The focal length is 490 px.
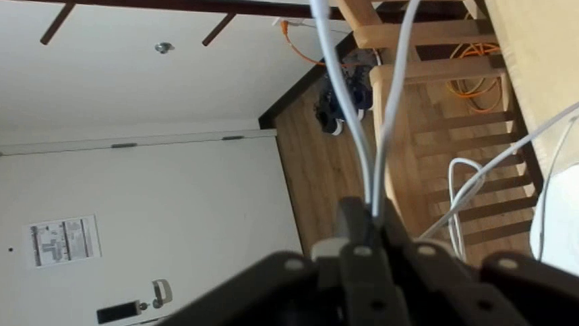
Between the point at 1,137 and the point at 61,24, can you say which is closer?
the point at 61,24

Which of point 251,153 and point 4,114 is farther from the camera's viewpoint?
point 251,153

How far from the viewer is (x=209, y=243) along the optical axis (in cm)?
263.3

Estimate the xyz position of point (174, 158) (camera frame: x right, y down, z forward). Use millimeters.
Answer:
(-636, -21, 2715)

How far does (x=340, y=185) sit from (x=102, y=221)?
1205mm

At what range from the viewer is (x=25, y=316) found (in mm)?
2124

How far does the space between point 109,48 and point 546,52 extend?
1586 millimetres

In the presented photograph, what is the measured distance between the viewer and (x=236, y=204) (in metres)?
2.79

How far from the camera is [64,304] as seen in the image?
221.0cm

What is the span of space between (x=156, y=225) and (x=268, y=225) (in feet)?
2.13

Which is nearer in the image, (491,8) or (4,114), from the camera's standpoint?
(491,8)

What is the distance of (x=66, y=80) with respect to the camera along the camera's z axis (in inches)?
80.36

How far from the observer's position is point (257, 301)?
0.346ft

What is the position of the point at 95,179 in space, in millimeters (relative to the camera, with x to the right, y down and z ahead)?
(-981, 86, 2476)

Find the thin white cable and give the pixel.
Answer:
(400,57)

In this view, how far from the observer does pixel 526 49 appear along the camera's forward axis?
77.2cm

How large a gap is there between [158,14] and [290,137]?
1312mm

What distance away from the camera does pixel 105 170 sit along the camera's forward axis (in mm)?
2519
